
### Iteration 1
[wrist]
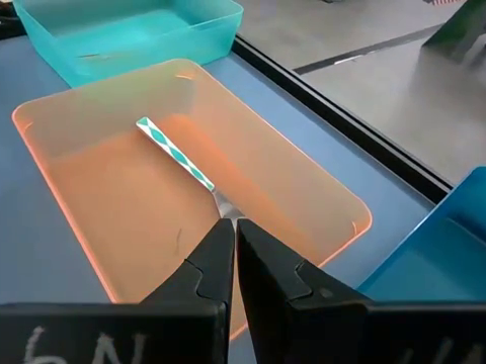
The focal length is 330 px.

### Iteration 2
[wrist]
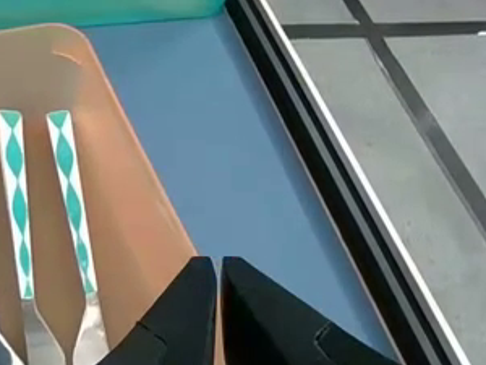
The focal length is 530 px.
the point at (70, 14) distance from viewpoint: 37.2 cm
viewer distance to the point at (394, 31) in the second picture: 194.7 cm
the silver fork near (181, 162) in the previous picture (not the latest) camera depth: 32.5 cm
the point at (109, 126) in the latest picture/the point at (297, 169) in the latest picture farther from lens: the point at (297, 169) in the latest picture
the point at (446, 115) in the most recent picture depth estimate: 176.4 cm
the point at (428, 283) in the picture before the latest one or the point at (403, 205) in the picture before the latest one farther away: the point at (403, 205) in the picture before the latest one
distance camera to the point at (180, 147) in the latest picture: 35.2 cm
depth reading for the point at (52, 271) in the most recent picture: 27.5 cm
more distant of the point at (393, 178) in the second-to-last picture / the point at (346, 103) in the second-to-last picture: the point at (346, 103) in the second-to-last picture
